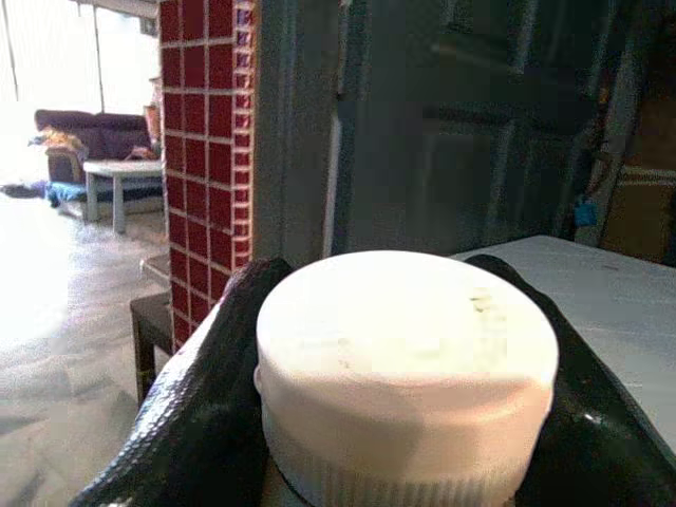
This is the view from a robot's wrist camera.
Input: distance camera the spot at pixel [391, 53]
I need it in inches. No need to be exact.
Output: I'd estimate 20 inches.
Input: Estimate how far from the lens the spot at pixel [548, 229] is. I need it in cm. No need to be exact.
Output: The depth is 96 centimeters.
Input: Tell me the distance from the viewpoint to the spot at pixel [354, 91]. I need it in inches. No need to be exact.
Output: Estimated at 19 inches.
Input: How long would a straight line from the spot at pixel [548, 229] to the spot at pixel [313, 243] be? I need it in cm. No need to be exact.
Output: The distance is about 67 centimeters.
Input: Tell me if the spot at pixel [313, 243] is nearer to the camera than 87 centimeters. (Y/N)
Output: Y
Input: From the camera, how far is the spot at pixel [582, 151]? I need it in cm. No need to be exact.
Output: 97 centimeters from the camera.
